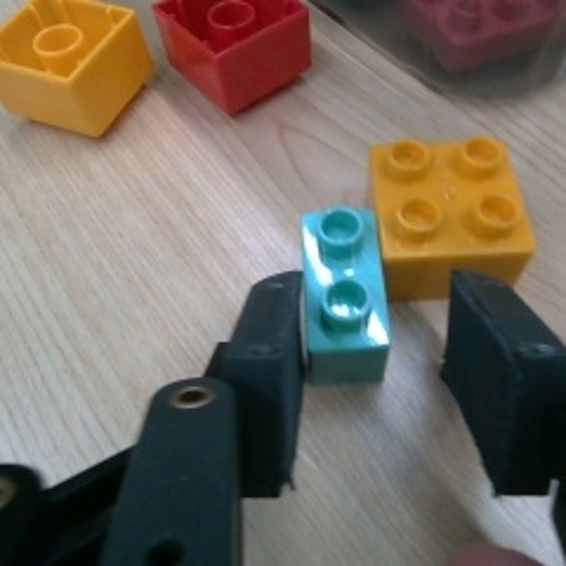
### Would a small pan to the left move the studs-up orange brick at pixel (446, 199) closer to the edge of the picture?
yes

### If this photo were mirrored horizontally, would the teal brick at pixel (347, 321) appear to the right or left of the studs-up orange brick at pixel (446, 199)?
right

